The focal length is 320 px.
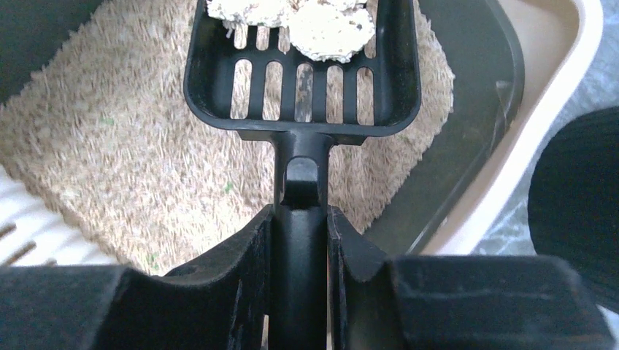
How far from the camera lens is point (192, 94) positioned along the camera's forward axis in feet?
0.43

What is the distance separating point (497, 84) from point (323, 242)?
18.2 cm

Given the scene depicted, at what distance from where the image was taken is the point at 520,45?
196 millimetres

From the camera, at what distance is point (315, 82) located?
0.16m

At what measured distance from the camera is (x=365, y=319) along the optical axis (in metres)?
0.05

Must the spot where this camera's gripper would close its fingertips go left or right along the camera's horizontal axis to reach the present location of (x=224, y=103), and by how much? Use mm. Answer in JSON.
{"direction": "left", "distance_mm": 38}

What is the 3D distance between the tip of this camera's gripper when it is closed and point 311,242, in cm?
3.2

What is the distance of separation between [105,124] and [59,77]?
0.04m

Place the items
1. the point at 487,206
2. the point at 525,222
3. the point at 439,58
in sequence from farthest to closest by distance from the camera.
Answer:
the point at 525,222 → the point at 439,58 → the point at 487,206

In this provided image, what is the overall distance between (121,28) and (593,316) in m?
0.24

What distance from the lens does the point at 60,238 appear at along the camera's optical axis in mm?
155

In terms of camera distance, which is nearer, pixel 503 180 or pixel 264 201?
pixel 503 180

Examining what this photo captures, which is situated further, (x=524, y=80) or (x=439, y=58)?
(x=439, y=58)

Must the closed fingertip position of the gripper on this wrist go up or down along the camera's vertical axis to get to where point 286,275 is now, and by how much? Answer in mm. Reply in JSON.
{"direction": "down", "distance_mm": 18}

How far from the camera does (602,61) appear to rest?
0.993 feet

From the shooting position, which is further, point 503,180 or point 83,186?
point 83,186

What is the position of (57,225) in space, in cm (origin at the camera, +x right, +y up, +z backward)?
(-12.9, -2.6, -15.7)

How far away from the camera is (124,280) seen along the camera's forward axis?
0.04 metres

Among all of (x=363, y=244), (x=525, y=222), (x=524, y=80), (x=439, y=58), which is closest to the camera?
(x=363, y=244)

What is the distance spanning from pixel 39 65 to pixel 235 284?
0.21 m

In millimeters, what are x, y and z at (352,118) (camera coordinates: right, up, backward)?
(18, 27, -157)

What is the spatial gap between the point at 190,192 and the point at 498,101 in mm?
218

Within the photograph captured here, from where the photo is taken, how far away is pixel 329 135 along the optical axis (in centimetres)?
13.2

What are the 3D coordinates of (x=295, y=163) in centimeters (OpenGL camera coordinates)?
(-0.7, 0.3, -10.8)

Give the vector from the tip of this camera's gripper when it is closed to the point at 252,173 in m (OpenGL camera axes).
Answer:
(-0.038, 0.019, -0.073)

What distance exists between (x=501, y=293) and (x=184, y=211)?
20.9 centimetres

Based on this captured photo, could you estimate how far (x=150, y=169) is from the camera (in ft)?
0.67
